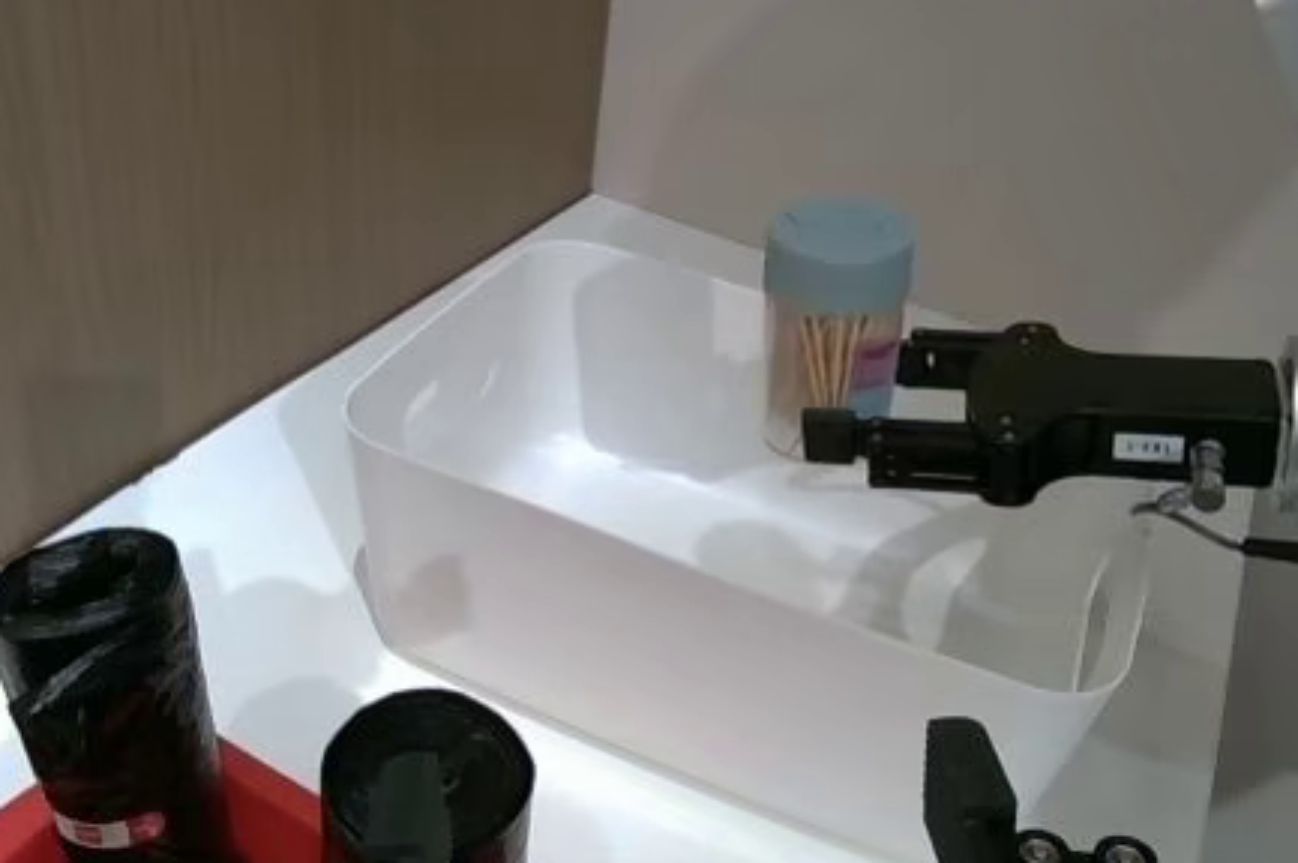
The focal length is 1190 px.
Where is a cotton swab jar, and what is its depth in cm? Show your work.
Position in the image: (834, 253)
Endpoints: (839, 199), (839, 406)
Span in the image = 406 - 199 = 207 px
Real span ≈ 7.2 cm
Distance = focal length × real span / span in the image = 1190 × 7.2 / 207 = 41.4 cm
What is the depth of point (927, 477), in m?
0.387
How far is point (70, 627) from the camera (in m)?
0.282
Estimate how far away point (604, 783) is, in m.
0.457
